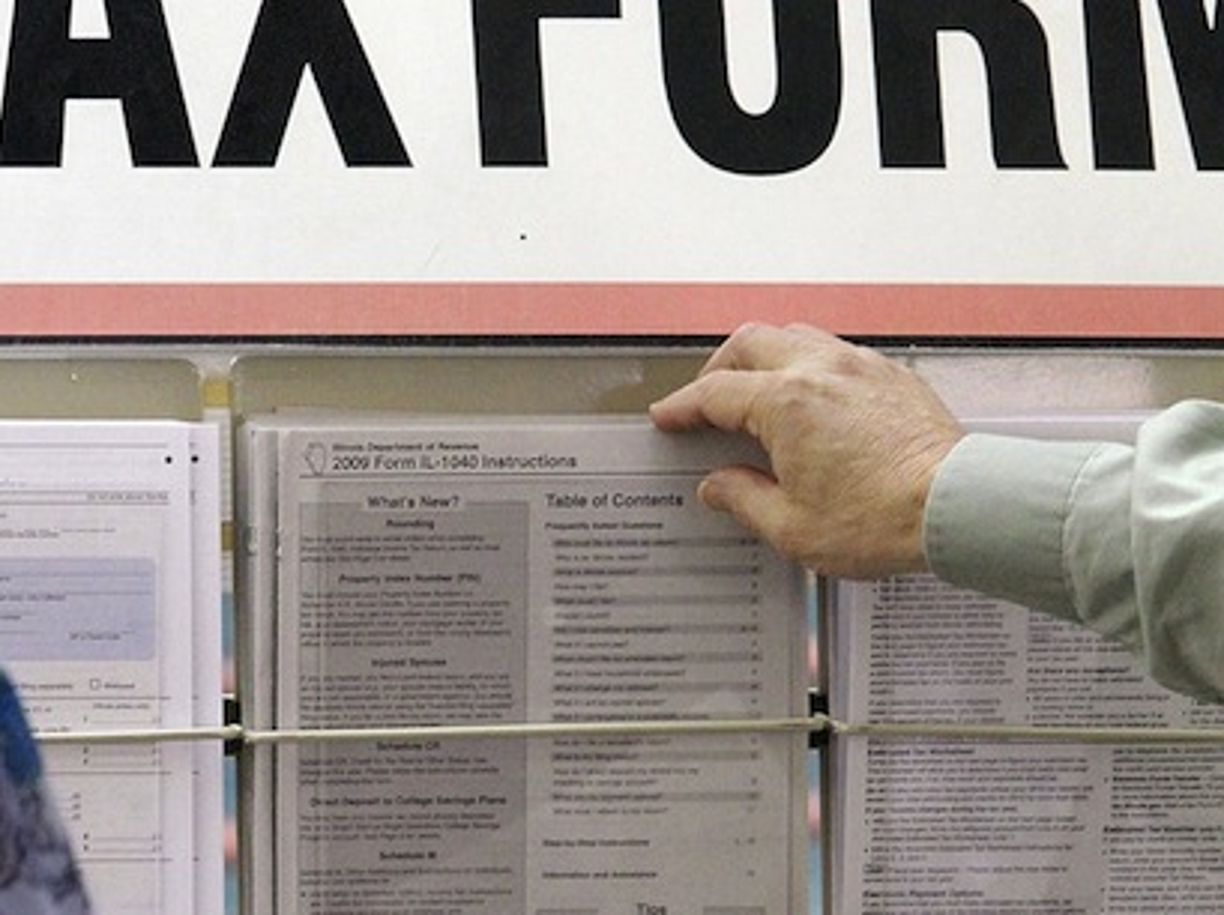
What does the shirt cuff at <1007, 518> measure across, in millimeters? About 62 millimeters.
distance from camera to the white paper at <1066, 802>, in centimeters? About 173.3 centimeters.
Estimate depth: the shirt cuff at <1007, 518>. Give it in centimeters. About 164.5 centimeters.
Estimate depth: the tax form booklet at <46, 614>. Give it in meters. About 1.686 meters.
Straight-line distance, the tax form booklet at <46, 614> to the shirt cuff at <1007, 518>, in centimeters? About 37.8 centimeters.
